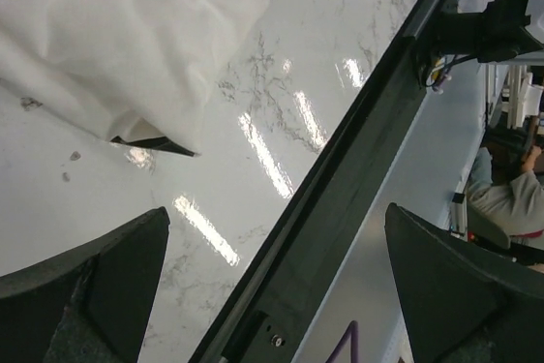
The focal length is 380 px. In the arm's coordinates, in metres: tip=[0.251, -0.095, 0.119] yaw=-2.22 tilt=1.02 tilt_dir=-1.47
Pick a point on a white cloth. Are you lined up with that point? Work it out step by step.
White cloth: pixel (114, 29)
Where the gripper would land, going straight down: (120, 168)
Gap right in the image ≈ -0.010 m
Gap up in the image ≈ 0.076 m
Image right, in the arm's axes = (cos(yaw), sin(yaw)) = (cos(-2.22), sin(-2.22)) = (-0.605, -0.797)
Image up, in the arm's axes = (-sin(yaw), cos(yaw)) = (0.797, -0.605)
Move = gap right × image right + gap up × image up = -0.010 × (-0.605, -0.797) + 0.076 × (0.797, -0.605) = (0.067, -0.038) m
Target = tip + move = (0.251, -0.095) + (0.067, -0.038) = (0.318, -0.133) m
Length of the move = √(0.067² + (-0.038)²) = 0.077 m
Lined up (within 0.02 m)? 0.077 ≥ 0.02, so no
